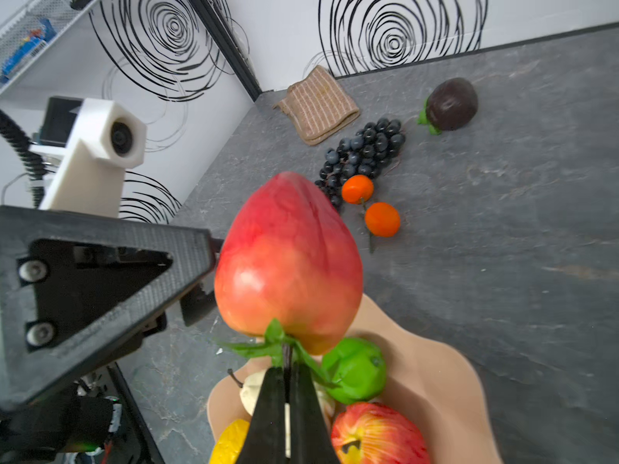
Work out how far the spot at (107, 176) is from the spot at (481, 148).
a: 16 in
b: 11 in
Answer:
a: 16 in
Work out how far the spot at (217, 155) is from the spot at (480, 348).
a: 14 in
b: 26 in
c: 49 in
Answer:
b: 26 in
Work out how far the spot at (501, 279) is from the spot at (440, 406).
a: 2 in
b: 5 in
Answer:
b: 5 in
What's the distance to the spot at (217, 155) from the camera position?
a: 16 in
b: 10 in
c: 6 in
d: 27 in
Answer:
d: 27 in
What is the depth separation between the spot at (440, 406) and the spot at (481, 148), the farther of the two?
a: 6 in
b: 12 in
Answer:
a: 6 in
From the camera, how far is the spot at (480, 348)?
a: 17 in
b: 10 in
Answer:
b: 10 in
